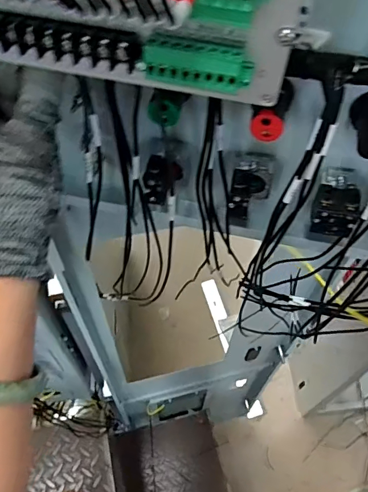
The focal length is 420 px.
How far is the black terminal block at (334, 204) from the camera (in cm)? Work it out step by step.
Edges: (341, 167), (331, 241)
True size ≈ 5.6 cm
Size in pixels = √((341 − 331)² + (241 − 167)²) = 75 px
Depth = focal length × true size / size in pixels = 420 × 5.6 / 75 = 31.4 cm
